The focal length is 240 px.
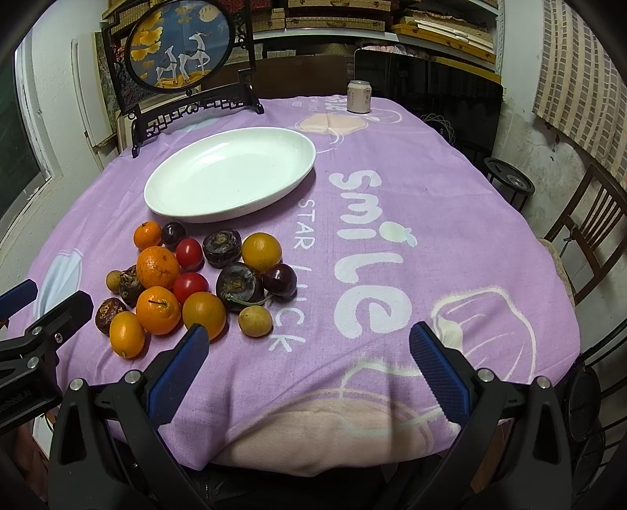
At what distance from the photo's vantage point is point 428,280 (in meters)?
0.204

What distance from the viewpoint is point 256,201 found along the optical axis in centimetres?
23.7

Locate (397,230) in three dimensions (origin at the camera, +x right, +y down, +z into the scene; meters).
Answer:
(0.094, -0.028, 0.248)

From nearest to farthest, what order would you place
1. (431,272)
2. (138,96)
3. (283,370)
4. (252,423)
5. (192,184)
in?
(252,423)
(283,370)
(431,272)
(192,184)
(138,96)

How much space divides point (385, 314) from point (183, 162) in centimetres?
38.2

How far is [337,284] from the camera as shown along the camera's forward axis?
20.9cm

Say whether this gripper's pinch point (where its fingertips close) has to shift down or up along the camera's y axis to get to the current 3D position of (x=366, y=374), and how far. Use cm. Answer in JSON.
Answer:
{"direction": "down", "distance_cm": 4.4}

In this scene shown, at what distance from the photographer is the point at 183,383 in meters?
0.076

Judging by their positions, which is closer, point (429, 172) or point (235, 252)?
point (235, 252)

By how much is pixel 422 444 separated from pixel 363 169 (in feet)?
1.110

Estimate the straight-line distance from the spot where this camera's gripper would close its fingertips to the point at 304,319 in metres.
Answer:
0.058

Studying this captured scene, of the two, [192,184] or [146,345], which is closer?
[146,345]

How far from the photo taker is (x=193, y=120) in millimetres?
567

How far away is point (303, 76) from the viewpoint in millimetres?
1016

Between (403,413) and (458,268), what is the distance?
0.151 meters

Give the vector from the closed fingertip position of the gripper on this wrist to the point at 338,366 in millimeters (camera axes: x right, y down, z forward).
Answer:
(18, 39, 24)

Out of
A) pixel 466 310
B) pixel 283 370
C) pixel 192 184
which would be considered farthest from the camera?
pixel 192 184

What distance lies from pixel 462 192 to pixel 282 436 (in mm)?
362

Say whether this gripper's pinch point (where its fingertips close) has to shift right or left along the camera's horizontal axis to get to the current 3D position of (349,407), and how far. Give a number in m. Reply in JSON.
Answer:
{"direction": "right", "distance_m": 0.025}

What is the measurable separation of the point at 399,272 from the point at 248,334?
0.467 feet

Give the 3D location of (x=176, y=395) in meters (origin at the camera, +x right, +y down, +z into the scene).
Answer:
(-0.050, 0.052, 0.069)

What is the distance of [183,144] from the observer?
466 millimetres

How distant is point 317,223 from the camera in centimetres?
26.2

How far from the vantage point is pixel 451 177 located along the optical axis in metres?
0.321

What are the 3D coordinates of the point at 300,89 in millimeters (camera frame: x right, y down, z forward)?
(-53, -889, 1066)

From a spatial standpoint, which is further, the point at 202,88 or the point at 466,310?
the point at 202,88

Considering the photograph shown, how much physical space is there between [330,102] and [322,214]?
550 mm
